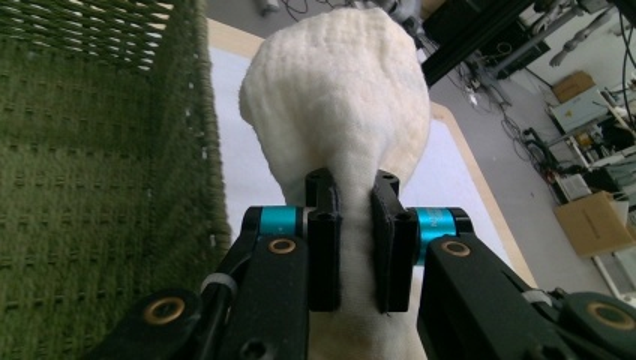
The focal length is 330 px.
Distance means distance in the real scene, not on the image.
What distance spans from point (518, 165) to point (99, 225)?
121.49 inches

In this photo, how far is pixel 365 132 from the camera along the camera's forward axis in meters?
0.10

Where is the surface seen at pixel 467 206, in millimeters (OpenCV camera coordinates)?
(243, 43, 532)

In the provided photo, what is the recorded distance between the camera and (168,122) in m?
0.22

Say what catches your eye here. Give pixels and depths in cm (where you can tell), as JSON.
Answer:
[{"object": "cream terry-cloth towel", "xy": [338, 98]}, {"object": "basket", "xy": [90, 165], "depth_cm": 22.3}]

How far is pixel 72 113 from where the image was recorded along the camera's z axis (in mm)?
232

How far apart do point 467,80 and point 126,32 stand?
10.663 feet

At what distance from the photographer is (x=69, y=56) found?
0.823 feet

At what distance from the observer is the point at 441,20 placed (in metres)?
2.60

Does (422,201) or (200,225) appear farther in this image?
(422,201)

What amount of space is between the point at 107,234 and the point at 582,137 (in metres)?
4.51

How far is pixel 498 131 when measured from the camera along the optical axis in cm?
283.5

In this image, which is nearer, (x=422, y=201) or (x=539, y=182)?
(x=422, y=201)

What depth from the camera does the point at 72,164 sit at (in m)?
0.22

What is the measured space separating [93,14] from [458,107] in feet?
8.69

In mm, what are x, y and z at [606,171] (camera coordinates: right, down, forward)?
(2685, -80, 3007)

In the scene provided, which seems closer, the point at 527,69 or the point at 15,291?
the point at 15,291

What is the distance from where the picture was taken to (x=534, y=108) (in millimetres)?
3881
